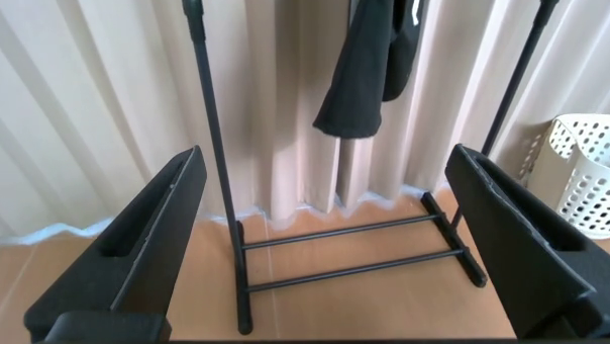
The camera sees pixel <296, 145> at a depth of 111.5 cm.
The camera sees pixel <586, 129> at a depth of 127.7 cm.
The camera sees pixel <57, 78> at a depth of 84.7 cm.
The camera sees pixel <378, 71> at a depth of 49.7 cm.
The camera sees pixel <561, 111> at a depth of 121.6 cm.
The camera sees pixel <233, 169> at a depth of 112.0 cm.
